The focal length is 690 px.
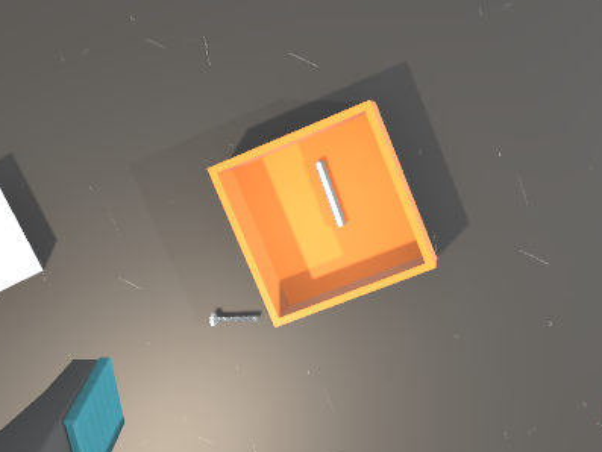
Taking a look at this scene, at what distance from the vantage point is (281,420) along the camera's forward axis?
1.346ft

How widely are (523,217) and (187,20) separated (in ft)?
0.703

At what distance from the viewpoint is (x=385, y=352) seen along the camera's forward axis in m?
0.391

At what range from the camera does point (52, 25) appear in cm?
40.6

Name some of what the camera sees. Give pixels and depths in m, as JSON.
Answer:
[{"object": "tray", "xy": [305, 225], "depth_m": 0.388}, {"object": "bolt", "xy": [231, 319], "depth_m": 0.403}]

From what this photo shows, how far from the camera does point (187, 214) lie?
40.5cm

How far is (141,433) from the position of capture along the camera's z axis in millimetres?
431

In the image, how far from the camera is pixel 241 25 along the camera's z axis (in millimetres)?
383

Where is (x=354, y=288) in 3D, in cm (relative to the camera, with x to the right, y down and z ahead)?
(2.8, 3.4, 36.3)

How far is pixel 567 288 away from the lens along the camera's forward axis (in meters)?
0.364

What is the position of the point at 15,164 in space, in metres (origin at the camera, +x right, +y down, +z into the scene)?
(-0.166, -0.036, 0.423)

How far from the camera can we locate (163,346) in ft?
1.376
